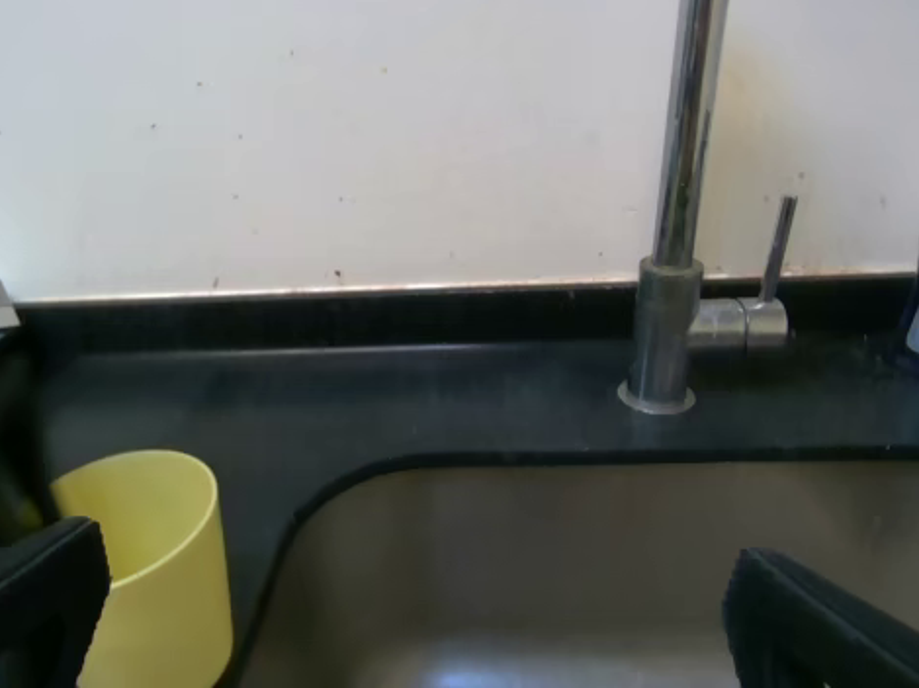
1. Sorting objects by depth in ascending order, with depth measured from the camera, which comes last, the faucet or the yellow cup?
The faucet.
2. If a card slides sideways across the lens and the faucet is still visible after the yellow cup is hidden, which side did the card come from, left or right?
Left.
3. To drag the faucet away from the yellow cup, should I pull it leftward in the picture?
No.
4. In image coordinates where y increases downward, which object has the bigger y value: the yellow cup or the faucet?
The yellow cup.
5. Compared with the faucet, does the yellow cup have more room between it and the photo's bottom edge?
No.
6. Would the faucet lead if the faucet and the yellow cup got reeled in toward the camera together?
No.
